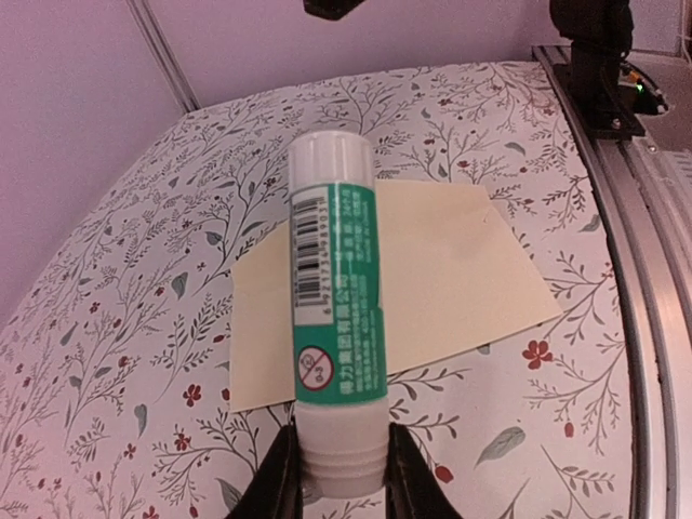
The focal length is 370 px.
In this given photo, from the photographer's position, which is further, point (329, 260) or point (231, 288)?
point (231, 288)

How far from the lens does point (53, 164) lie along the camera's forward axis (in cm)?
48.3

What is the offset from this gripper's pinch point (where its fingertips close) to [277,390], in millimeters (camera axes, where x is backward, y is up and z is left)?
(-126, -34, 42)

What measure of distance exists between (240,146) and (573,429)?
495mm

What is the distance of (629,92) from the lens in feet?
1.12

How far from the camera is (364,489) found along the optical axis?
0.08 meters

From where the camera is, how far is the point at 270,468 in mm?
70

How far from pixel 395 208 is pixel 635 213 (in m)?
0.20

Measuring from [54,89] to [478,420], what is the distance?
2.446ft

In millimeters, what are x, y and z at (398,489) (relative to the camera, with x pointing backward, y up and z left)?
(-71, -53, -12)

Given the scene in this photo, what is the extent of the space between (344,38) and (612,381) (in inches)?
25.25

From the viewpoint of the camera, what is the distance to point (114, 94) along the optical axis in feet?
1.91

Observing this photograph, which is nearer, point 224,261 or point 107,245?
point 224,261

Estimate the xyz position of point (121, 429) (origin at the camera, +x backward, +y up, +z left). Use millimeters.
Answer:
(-226, -134, 169)

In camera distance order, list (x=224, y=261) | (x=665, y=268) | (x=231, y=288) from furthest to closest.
(x=224, y=261) > (x=231, y=288) > (x=665, y=268)

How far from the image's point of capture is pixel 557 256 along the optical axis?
8.97 inches

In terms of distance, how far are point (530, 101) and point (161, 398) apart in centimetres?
48.4

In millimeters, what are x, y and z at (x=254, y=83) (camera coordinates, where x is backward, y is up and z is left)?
(-703, 358, 185)

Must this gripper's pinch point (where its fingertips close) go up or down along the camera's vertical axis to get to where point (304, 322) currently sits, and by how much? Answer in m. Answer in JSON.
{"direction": "up", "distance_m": 0.036}

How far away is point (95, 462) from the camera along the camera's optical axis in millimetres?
209

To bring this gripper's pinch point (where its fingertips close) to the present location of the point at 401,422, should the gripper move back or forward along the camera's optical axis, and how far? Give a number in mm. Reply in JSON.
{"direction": "forward", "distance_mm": 93}

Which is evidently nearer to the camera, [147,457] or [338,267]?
[338,267]

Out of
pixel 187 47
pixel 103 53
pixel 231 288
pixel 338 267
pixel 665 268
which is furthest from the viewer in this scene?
pixel 187 47

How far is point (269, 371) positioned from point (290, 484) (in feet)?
0.54

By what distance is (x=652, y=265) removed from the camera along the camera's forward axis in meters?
0.19

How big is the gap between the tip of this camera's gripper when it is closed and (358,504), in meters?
0.10

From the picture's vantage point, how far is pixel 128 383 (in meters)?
0.26
